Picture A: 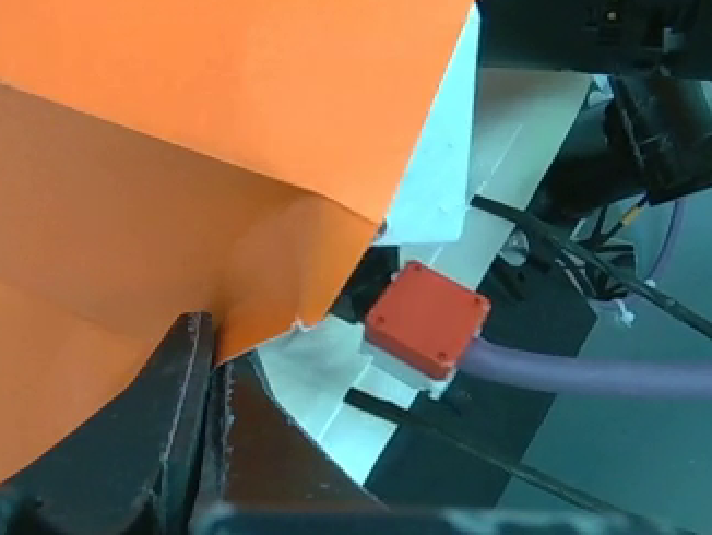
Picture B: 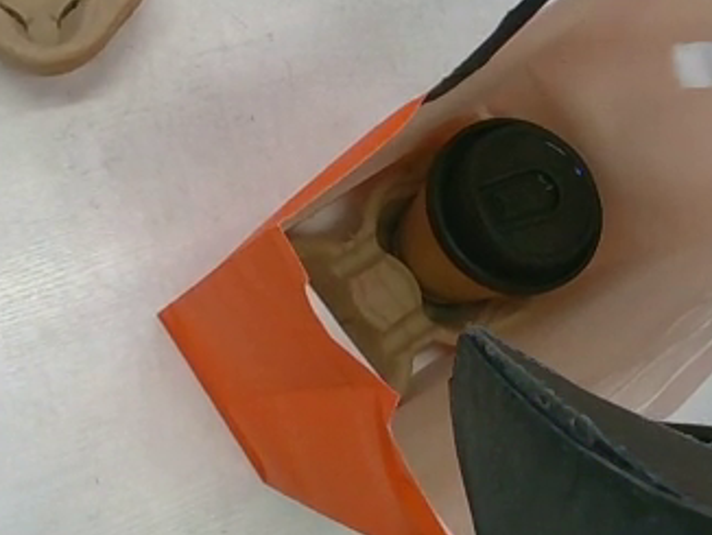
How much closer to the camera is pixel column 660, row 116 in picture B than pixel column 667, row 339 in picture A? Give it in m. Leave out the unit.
0.256

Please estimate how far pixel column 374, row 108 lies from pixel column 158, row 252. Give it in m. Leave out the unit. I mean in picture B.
0.162

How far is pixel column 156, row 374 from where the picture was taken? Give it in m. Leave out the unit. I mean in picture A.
0.112

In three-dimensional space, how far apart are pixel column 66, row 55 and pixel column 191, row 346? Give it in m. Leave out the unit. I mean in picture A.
0.055

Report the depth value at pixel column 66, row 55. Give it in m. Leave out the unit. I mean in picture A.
0.139

